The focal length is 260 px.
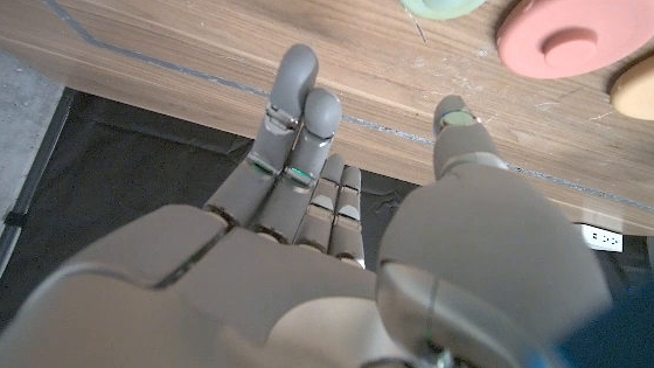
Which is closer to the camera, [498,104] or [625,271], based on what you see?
[498,104]

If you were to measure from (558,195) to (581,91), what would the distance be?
0.385m

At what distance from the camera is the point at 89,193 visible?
22.18 inches

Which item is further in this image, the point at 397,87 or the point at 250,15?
the point at 397,87

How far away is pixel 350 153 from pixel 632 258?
87.4cm

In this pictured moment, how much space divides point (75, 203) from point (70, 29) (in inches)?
14.61

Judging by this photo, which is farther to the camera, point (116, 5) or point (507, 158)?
point (507, 158)

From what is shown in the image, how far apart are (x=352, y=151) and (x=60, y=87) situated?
0.635 m

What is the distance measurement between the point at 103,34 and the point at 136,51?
1.33 inches

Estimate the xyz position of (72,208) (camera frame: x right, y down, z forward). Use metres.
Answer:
(-0.527, 0.047, 0.557)

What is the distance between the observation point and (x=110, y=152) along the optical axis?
57.7cm

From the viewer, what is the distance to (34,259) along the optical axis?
53.8 centimetres

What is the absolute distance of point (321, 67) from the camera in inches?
11.37

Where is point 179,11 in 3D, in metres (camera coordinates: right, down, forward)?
(-0.143, -0.155, 0.257)

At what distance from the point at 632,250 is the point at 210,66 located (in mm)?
1139

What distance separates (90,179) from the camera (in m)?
0.568

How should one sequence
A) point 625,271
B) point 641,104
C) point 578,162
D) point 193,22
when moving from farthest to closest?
1. point 625,271
2. point 578,162
3. point 193,22
4. point 641,104

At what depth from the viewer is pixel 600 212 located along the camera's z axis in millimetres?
552

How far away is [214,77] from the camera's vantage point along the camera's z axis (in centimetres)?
36.8

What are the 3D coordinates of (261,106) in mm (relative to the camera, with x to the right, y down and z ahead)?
(-107, -116, 429)

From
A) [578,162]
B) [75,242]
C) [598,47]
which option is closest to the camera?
[598,47]

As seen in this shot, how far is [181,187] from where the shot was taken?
1.911ft

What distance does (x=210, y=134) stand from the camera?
1.960 feet
